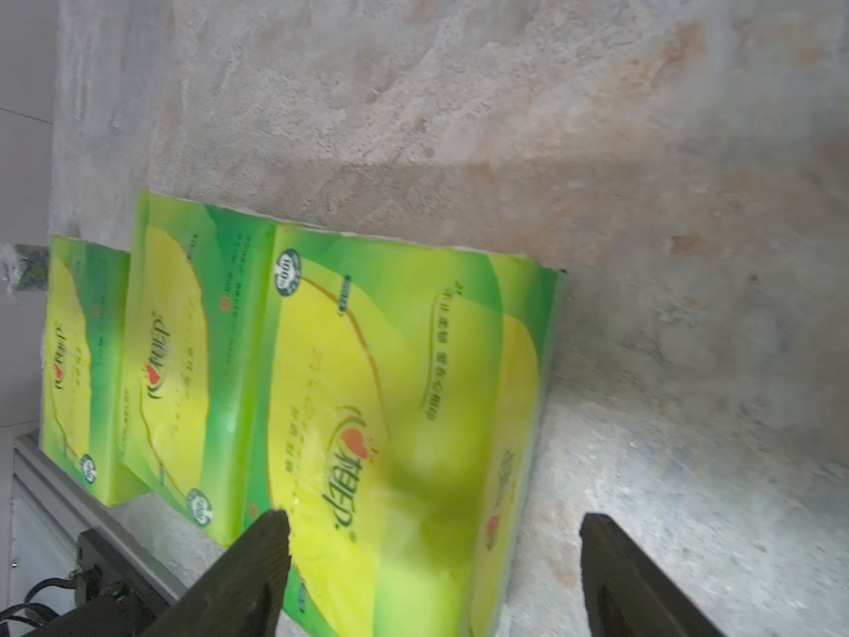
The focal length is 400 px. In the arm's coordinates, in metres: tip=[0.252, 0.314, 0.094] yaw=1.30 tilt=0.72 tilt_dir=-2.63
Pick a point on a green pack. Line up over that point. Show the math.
Green pack: at (87, 278)
Spot straight below the gripper: (469, 498)
Gap right in the image ~ -0.239 m
Gap up in the image ~ 0.063 m
Image right, in the arm's axes = (cos(yaw), sin(yaw)) = (cos(1.30), sin(1.30)) = (0.267, 0.964)
Image up, in the arm's axes = (-sin(yaw), cos(yaw)) = (-0.964, 0.267)
Move = gap right * image right + gap up * image up = -0.239 * (0.267, 0.964) + 0.063 * (-0.964, 0.267) = (-0.125, -0.214) m
Target = tip + move = (0.252, 0.314) + (-0.125, -0.214) = (0.127, 0.100) m
Length of the move = sqrt((-0.125)**2 + (-0.214)**2) = 0.248 m
Lined up before moving (within 0.02 m)? 0.248 >= 0.02, so no
